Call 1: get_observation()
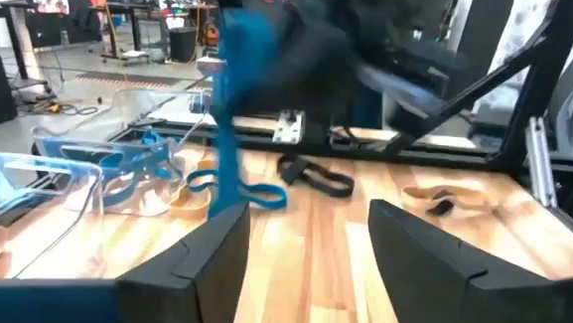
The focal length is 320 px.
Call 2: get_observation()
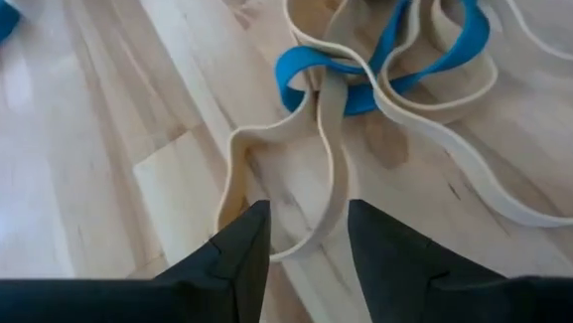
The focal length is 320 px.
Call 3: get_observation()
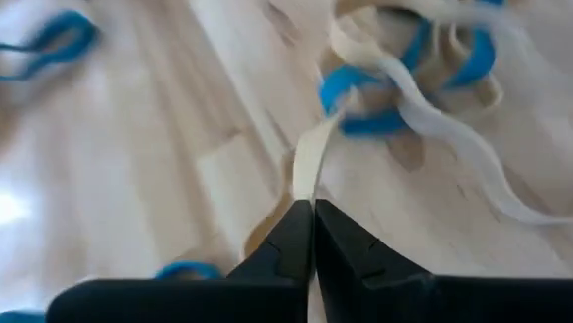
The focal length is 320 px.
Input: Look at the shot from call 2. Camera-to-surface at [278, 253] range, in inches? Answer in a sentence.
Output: The surface at [278, 253] appears at a camera distance of 5.2 in.
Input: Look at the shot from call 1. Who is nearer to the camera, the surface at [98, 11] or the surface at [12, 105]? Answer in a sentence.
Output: Between the surface at [12, 105] and the surface at [98, 11], the nearer to the camera turns out to be the surface at [12, 105].
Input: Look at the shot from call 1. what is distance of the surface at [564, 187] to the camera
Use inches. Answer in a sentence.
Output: The distance between the lens and the surface at [564, 187] is 23.2 in.
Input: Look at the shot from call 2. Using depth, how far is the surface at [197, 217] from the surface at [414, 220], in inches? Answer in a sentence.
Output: distance from the surface at [197, 217] to the surface at [414, 220] is roughly 3.6 in
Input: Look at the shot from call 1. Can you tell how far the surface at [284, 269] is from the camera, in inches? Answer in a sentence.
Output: The surface at [284, 269] has a depth from the camera of 13.7 in.
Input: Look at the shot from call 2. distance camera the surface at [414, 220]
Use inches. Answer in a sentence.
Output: The surface at [414, 220] has a depth from the camera of 4.9 in.
